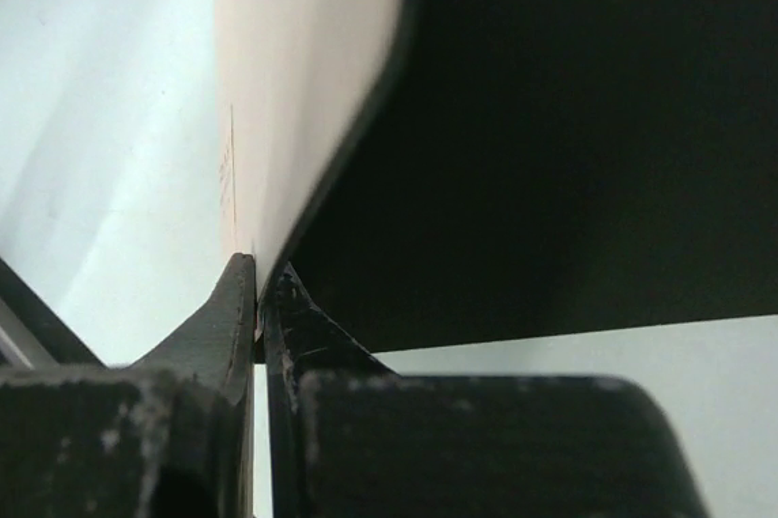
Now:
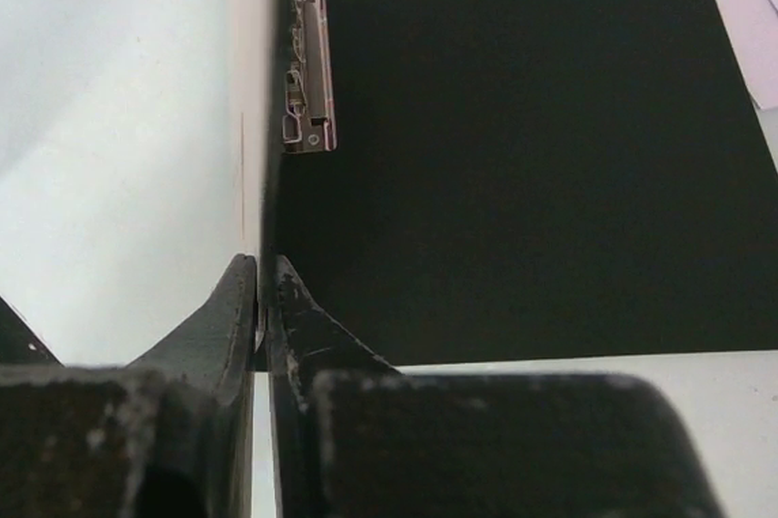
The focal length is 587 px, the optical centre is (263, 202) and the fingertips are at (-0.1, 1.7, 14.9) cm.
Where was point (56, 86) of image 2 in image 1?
[111, 160]
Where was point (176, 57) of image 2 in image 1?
[194, 97]
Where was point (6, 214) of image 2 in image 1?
[95, 287]
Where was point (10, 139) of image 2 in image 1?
[87, 219]
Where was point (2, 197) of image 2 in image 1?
[89, 273]
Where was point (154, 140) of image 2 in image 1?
[189, 184]
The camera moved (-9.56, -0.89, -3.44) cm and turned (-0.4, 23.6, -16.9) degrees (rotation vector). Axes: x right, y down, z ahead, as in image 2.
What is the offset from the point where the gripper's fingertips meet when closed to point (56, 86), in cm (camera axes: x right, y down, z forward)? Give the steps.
Match in image 1: (111, 160)
Lens distortion: small
With the camera's turn undone = (111, 160) rotated by (0.4, -23.6, 16.9) degrees = (-167, 53)
Parallax in x = -167 - 56 = -223 px
Pixels from centre = -167 - 263 = -430 px
Depth = (focal length × move right - pixels from centre × move ahead) / parallax = (587 × (-9.56) - (-430) × (-3.44)) / (-223) = (-5611.72 - 1479.2) / (-223) = -7090.92 / (-223) = 31.8 cm
Right of the camera = (x - centre x) × depth / focal length = (56 - 263) × 31.8 / 587 = -11.2 cm
Down from the camera = (y - centre y) × depth / focal length = (86 - 202) × 31.8 / 587 = -6.3 cm
Offset = (right, down, depth) - fingertips = (-11.2, -6.3, 31.8) - (-0.1, 1.7, 14.9) = (-11.1, -8.0, 16.9) cm
Between the fingers? no
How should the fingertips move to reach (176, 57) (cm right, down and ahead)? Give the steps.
Match in image 1: (194, 97)
Lens distortion: small
With the camera's turn undone = (194, 97) rotated by (0.4, -23.6, 16.9) degrees = (-34, 22)
Parallax in x = -34 - 176 = -210 px
Pixels from centre = -34 - 263 = -297 px
Depth = (focal length × move right - pixels from centre × move ahead) / parallax = (587 × (-9.56) - (-297) × (-3.44)) / (-210) = (-5611.72 - 1021.68) / (-210) = -6633.4 / (-210) = 31.6 cm
Right of the camera = (x - centre x) × depth / focal length = (176 - 263) × 31.6 / 587 = -4.7 cm
Down from the camera = (y - centre y) × depth / focal length = (57 - 202) × 31.6 / 587 = -7.8 cm
Offset = (right, down, depth) - fingertips = (-4.7, -7.8, 31.6) - (-0.1, 1.7, 14.9) = (-4.6, -9.5, 16.7) cm
Between the fingers? no
